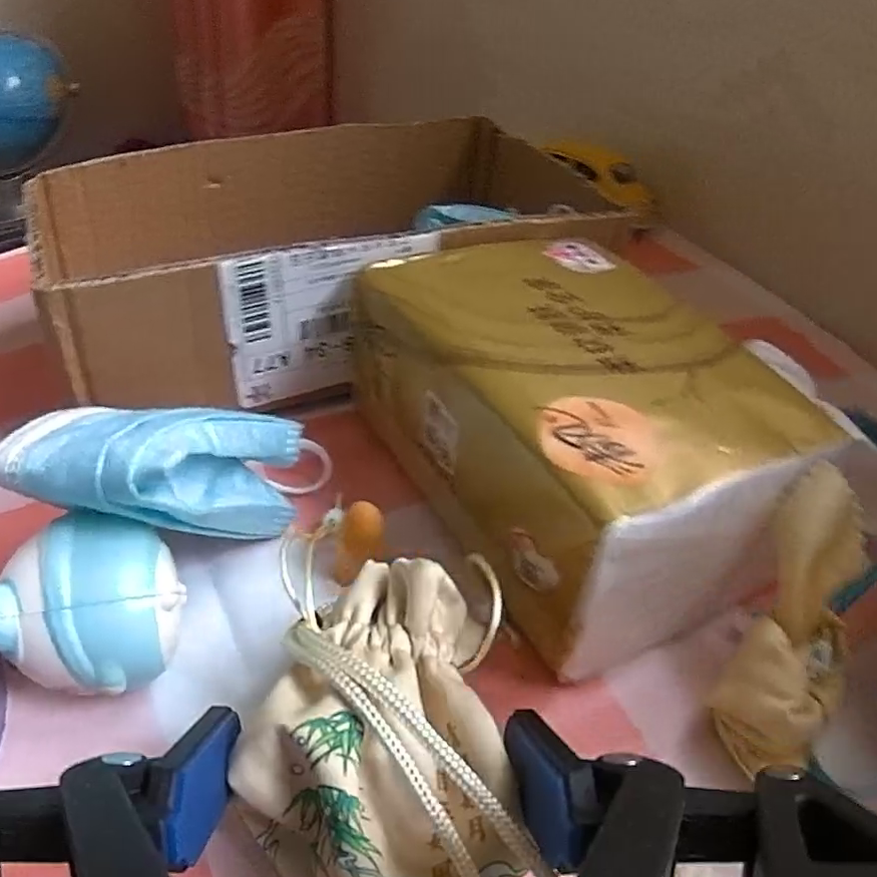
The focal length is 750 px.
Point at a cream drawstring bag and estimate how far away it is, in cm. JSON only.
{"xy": [374, 785], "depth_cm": 12.5}
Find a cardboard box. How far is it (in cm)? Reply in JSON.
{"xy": [145, 310], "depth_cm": 21.5}
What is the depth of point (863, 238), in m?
0.300
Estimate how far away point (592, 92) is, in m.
0.435
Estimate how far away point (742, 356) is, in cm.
19.7
